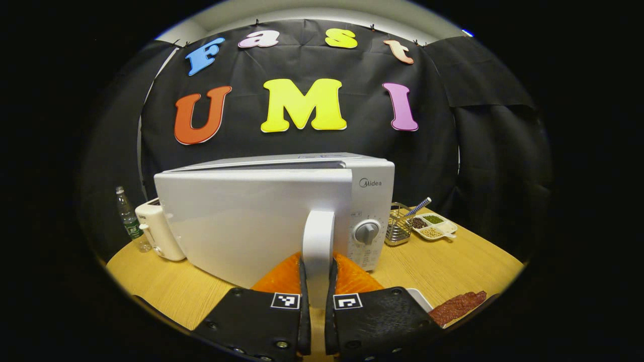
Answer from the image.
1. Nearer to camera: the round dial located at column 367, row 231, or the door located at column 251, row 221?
The door.
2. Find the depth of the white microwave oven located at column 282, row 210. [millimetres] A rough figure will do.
About 126 mm.
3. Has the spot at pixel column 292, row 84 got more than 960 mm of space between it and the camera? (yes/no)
No.
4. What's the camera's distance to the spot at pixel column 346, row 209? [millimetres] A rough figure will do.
About 125 mm.
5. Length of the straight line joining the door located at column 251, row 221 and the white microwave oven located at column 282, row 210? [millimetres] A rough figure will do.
About 34 mm.
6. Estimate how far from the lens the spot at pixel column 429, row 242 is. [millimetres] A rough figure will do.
About 350 mm.
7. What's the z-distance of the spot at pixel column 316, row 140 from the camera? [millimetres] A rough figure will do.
About 635 mm.
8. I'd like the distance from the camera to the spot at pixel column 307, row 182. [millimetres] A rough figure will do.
About 120 mm.
